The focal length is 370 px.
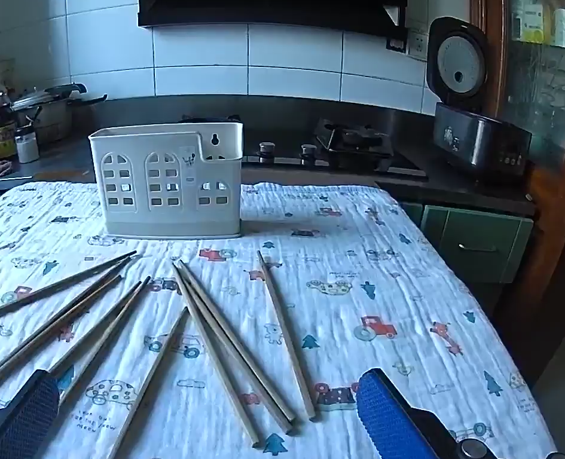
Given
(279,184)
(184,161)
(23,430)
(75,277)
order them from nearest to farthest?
(23,430), (75,277), (184,161), (279,184)

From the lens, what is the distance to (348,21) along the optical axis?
109.8cm

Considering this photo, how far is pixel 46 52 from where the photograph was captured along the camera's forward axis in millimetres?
1068

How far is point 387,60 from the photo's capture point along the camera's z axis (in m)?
1.22

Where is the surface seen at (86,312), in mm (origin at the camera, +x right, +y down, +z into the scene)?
(-193, 81, 321)

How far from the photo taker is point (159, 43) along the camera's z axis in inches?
44.45

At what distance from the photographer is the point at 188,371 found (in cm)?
27.1

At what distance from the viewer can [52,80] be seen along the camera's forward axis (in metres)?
1.12

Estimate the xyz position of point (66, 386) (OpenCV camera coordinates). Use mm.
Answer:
(-168, 124, 236)

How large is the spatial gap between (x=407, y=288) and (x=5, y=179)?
935 millimetres

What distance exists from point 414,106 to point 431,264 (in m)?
1.02

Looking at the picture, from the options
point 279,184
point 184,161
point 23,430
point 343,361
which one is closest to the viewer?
point 23,430

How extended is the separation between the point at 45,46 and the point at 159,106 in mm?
534

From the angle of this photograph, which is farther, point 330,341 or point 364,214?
point 364,214

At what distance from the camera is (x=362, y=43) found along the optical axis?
118.7 cm

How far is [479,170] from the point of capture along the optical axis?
0.95m

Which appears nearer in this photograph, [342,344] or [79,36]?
[342,344]

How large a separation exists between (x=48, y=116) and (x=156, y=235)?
34.42 inches

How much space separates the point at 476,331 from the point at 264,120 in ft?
3.50

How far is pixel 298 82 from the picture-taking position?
1.24 meters

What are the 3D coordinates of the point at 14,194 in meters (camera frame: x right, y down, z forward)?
(-0.538, -0.088, 0.608)

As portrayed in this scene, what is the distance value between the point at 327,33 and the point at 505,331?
113.7cm

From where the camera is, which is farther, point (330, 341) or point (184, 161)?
point (184, 161)
